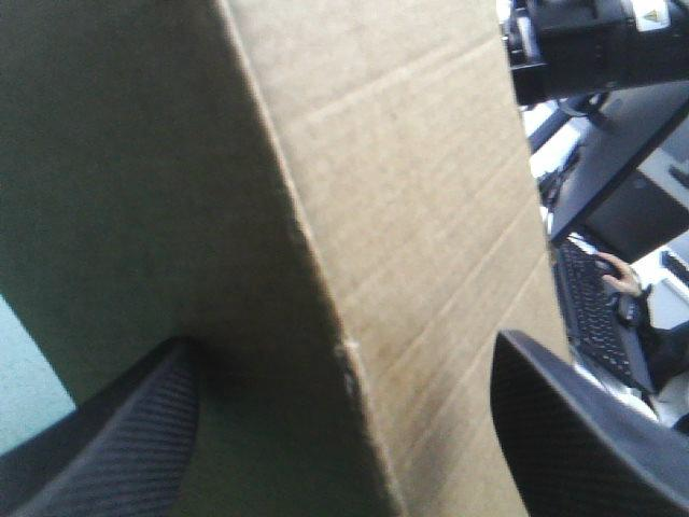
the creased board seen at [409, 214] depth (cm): 12.1
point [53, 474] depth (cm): 6.8
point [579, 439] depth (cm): 8.1
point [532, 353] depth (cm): 10.3
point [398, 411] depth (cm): 11.2
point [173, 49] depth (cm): 8.7
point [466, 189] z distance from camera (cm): 14.8
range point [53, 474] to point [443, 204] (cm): 10.0
